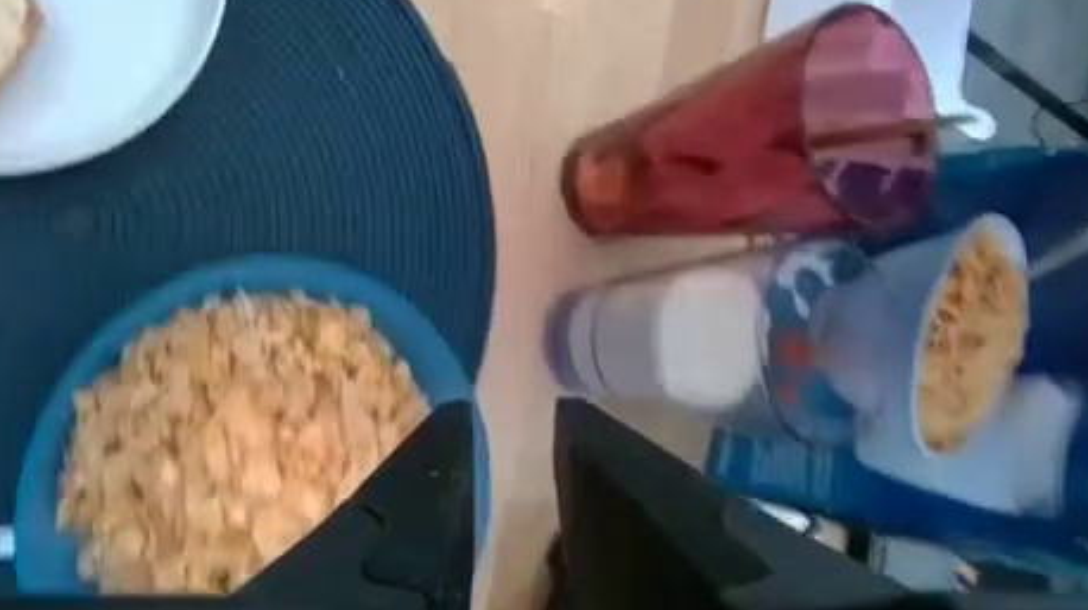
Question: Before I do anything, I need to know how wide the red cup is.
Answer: 77 millimeters

